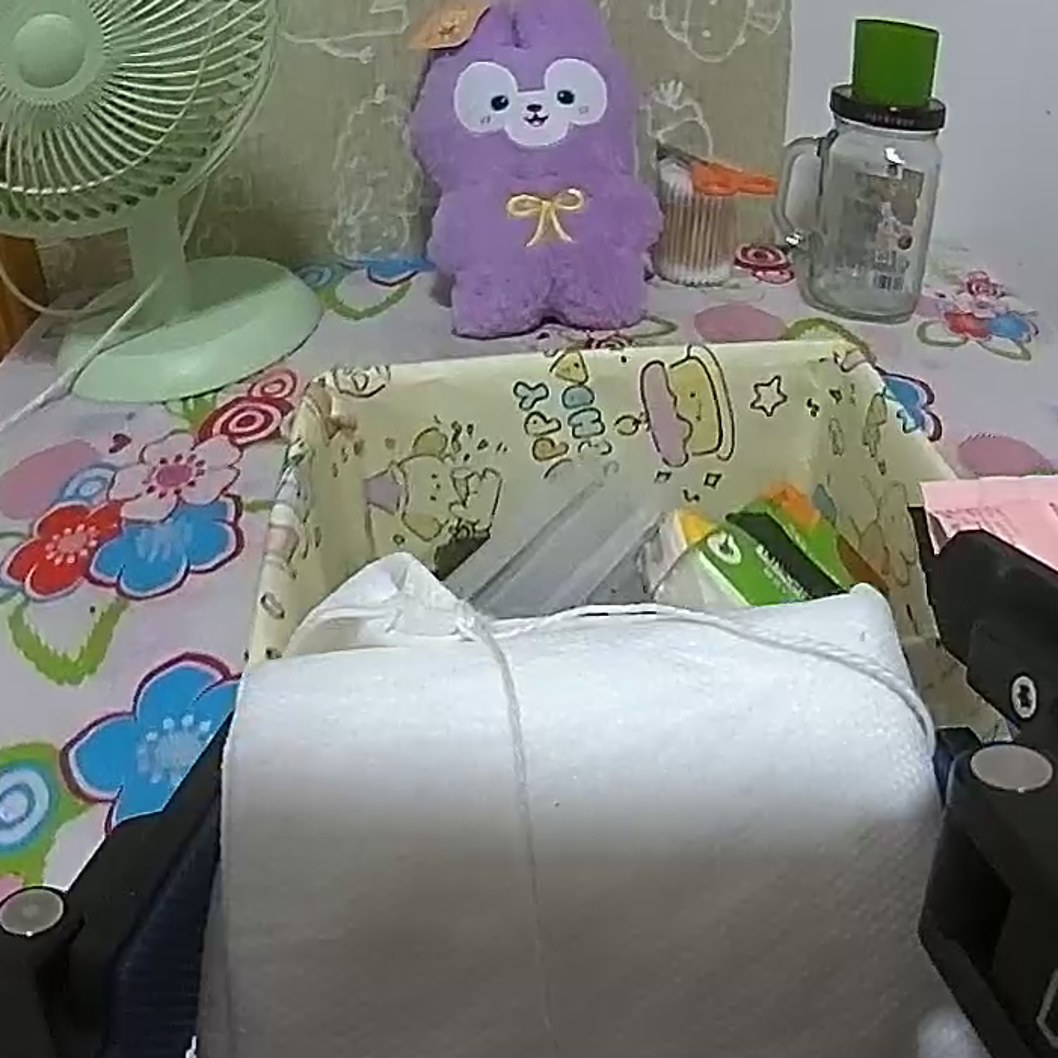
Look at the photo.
Would the claim 'the purple plush toy sits to the left of the green desk fan from the camera's view' be accurate?
1. no
2. yes
1
Moving at the same steady speed straight from the camera, which could the gripper reach last, the purple plush toy or the green desk fan?
1. the purple plush toy
2. the green desk fan
1
Measuring x from the photo's centre, increasing to the right, is the green desk fan's horizontal error negative or positive?
1. positive
2. negative
2
Would pushing the cotton-swab cup away from the purple plush toy send it rightward in this image?
1. no
2. yes
2
Facing the camera, which way do I nudge the cotton-swab cup so it gets nearer the green lid, my right or left?
1. left
2. right
1
If this scene were split into depth-ordered layers for compositing, would the layer for the purple plush toy sit above the layer for the green desk fan?
1. no
2. yes
1
